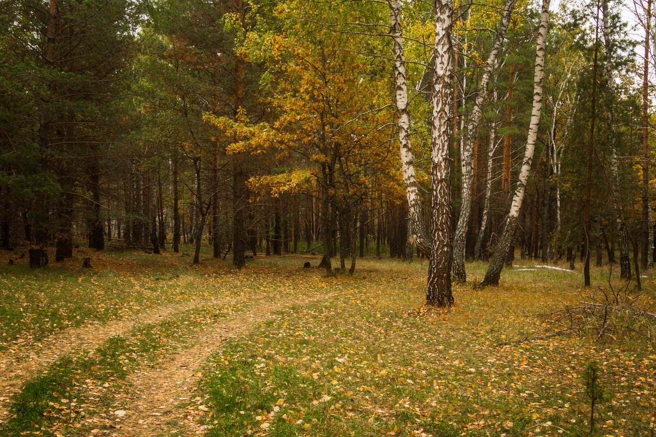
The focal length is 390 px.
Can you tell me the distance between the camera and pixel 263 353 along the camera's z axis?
7164 mm

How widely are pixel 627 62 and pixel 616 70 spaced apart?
769mm

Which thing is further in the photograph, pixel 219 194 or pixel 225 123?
pixel 219 194

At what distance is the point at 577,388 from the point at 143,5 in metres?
18.8

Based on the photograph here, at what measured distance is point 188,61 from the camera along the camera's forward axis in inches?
768

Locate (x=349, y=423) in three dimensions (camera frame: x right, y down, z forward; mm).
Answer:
(265, 2509, 4812)

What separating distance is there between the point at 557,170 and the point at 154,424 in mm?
28876

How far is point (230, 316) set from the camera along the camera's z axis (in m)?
10.1

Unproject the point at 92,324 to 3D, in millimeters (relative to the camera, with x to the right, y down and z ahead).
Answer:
(-5193, 2334, 8664)

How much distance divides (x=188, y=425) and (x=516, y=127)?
738 inches

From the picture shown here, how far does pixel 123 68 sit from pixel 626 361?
67.6ft

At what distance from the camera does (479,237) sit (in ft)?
76.2

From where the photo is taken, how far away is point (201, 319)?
31.9 feet

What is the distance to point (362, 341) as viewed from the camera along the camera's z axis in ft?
26.2

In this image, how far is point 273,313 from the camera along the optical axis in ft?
34.1

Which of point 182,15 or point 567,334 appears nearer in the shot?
point 567,334

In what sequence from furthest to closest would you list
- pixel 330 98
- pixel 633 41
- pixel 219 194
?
1. pixel 219 194
2. pixel 330 98
3. pixel 633 41

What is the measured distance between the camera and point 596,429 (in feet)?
14.3

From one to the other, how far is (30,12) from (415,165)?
15978mm

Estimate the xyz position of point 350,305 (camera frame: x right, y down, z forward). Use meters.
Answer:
(0.66, 2.53, 11.38)

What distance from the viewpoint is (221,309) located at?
10.7 meters

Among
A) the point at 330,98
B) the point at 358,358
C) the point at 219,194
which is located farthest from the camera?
the point at 219,194

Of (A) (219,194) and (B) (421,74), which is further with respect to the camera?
(A) (219,194)
